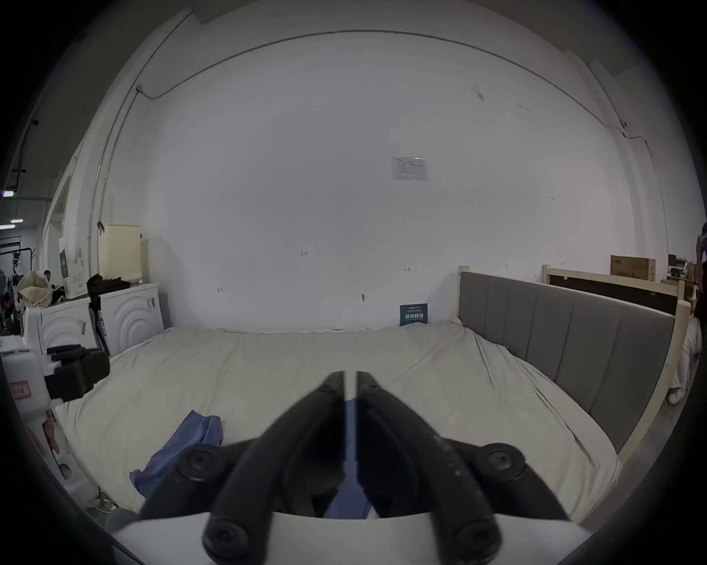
<question>Guess how far the point at (384, 414) is from the lens. (in cm) A rough figure will do.</question>
<answer>Approx. 7 centimeters</answer>
<question>Guess how far the point at (285, 346) is from the lens. (in cm) A rough figure will do.</question>
<answer>Approx. 95 centimeters</answer>
<question>Guess how far the point at (422, 289) is from the lens. (in cm) A rough figure will do.</question>
<answer>Approx. 123 centimeters</answer>
<question>Guess how far the point at (411, 158) is from the lens. (in cm) A rough figure will do.</question>
<answer>Approx. 113 centimeters</answer>
<question>Guess how far the point at (432, 327) is from the lens. (in cm) A rough figure will do.</question>
<answer>Approx. 110 centimeters</answer>
<question>Guess how far the point at (322, 252) is from the lens. (in cm) A rough figure will do.</question>
<answer>Approx. 121 centimeters</answer>
<question>Estimate the camera's range to the point at (356, 270). (in cm) A rough figure will do.</question>
<answer>Approx. 122 centimeters</answer>
